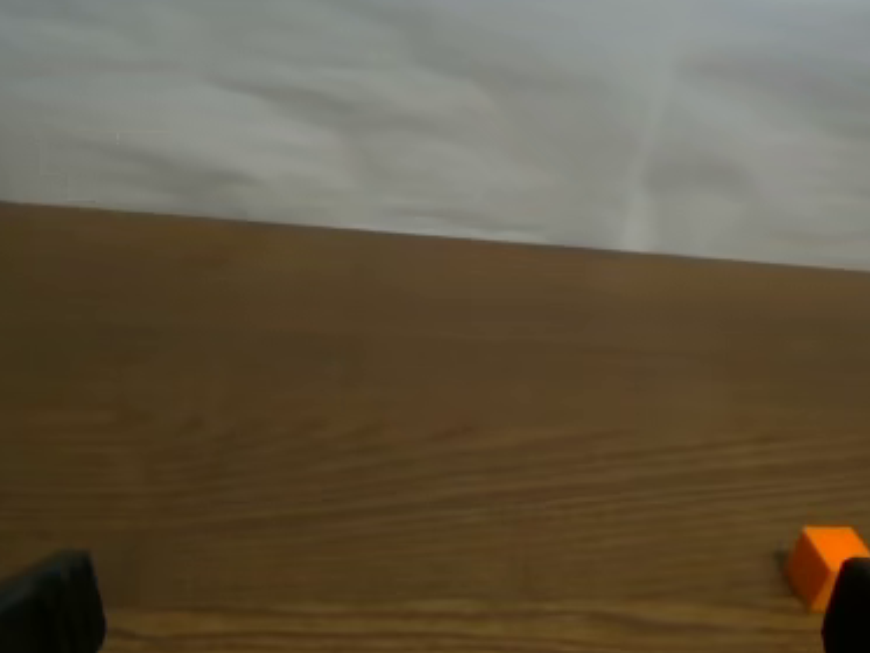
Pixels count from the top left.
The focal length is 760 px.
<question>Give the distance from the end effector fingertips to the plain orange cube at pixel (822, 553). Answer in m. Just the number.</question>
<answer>0.295</answer>
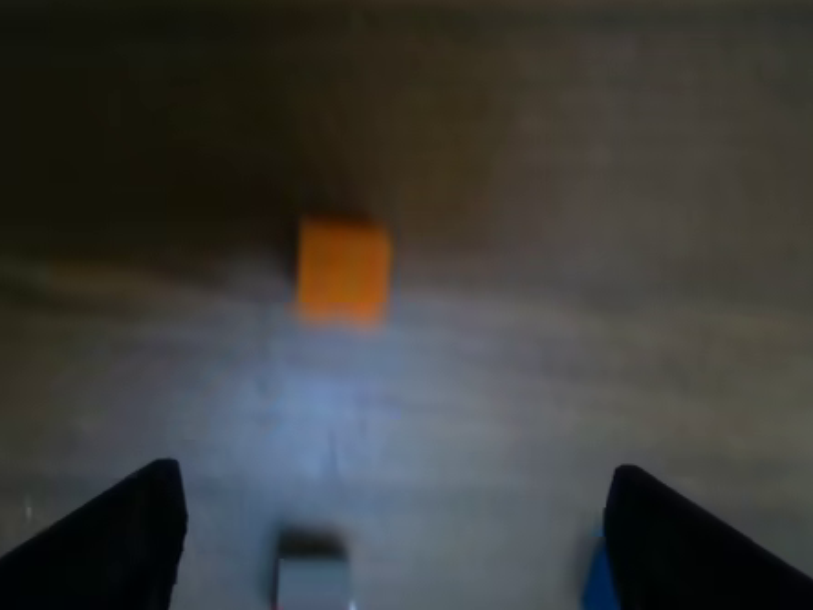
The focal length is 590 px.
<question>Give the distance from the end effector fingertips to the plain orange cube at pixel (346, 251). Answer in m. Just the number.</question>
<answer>0.090</answer>
